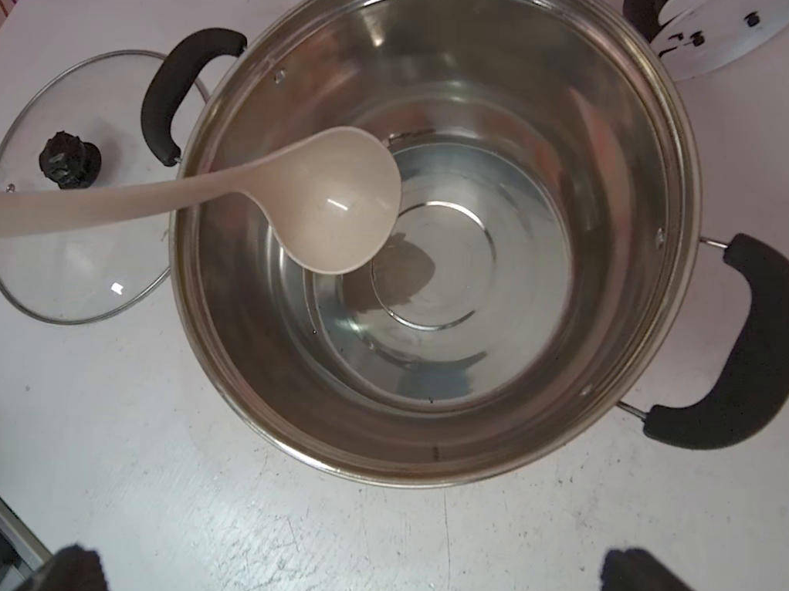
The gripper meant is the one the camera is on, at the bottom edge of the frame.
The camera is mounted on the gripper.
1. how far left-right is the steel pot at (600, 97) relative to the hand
right 12.4 centimetres
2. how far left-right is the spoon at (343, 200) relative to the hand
left 1.4 centimetres
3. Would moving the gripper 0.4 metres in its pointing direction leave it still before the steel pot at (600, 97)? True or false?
false
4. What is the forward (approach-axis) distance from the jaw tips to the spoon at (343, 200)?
approx. 24.1 centimetres
